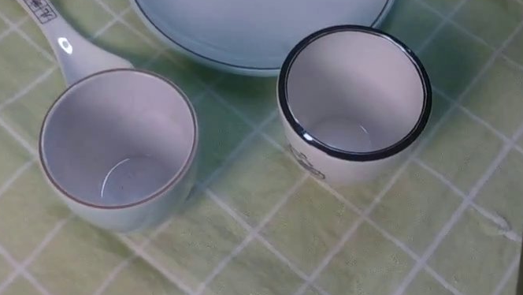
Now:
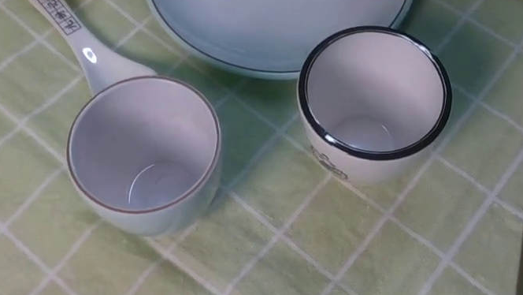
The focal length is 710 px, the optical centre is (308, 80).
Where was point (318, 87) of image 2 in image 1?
[298, 85]
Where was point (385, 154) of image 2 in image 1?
[363, 155]
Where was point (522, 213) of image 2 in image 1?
[497, 218]
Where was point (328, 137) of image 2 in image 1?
[307, 136]
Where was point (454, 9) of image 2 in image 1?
[436, 10]
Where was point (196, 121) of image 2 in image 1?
[173, 116]
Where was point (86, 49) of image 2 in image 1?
[61, 39]
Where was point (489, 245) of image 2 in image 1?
[464, 249]
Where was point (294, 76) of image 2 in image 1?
[274, 73]
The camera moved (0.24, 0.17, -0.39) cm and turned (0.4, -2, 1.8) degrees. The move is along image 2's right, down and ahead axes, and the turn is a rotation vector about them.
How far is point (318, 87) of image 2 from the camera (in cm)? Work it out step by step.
In image 1: (298, 85)
Lens distortion: small
Corrected for the turn = (298, 85) rotated by (-0.4, 2, -1.8) degrees = (323, 90)
Disparity in x = 323 - 318 = 5 px, too small to triangulate
Depth by eye ≈ 37.2 cm
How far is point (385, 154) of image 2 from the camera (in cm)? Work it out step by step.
In image 1: (363, 155)
Lens distortion: small
Corrected for the turn = (363, 155) rotated by (-0.4, 2, -1.8) degrees = (390, 158)
Disparity in x = 390 - 385 = 5 px, too small to triangulate
Depth by eye ≈ 33.9 cm
